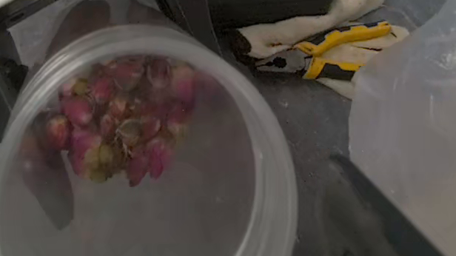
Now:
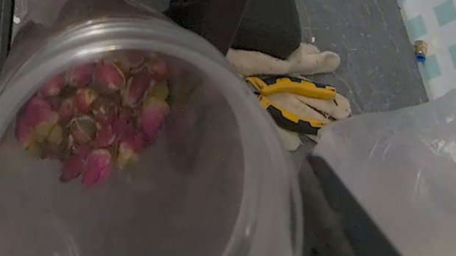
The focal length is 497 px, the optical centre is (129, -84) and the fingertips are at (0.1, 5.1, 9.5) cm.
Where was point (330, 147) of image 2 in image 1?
[364, 90]
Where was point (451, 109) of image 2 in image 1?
[453, 17]
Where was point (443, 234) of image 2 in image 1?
out of view
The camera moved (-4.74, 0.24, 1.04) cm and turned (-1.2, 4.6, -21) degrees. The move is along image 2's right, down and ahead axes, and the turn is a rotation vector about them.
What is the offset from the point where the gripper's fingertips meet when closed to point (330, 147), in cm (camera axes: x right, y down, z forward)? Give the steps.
In image 1: (364, 90)
Lens distortion: small
Corrected for the turn = (364, 90) rotated by (1.2, -4.6, 21) degrees = (244, 137)
Shift in x = 244 - 330 = -86 px
Pixels from centre = 244 - 129 = 115 px
Depth = (focal length · move right - pixels from centre · move ahead) / shift = (497 · (-4.74) - 115 · 1.04) / (-86) = (-2355.78 - 119.6) / (-86) = -2475.38 / (-86) = 28.8 cm
Right of the camera ≈ 11.7 cm
Down from the camera ≈ 12.5 cm
From the fingertips = (right, down, depth) - fingertips = (11.7, 12.5, 28.8) - (0.1, 5.1, 9.5) = (11.6, 7.4, 19.3) cm
Is that point where the fingertips would close? no
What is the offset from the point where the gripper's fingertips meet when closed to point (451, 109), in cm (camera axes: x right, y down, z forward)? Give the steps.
In image 1: (453, 17)
Lens distortion: small
Corrected for the turn = (453, 17) rotated by (1.2, -4.6, 21) degrees = (346, 99)
Shift in x = 346 - 451 = -105 px
Pixels from centre = 346 - 129 = 217 px
Depth = (focal length · move right - pixels from centre · move ahead) / shift = (497 · (-4.74) - 217 · 1.04) / (-105) = (-2355.78 - 225.68) / (-105) = -2581.46 / (-105) = 24.6 cm
Right of the camera ≈ 15.9 cm
Down from the camera ≈ 9.0 cm
From the fingertips = (right, down, depth) - fingertips = (15.9, 9.0, 24.6) - (0.1, 5.1, 9.5) = (15.8, 3.9, 15.1) cm
Is that point where the fingertips would close? no
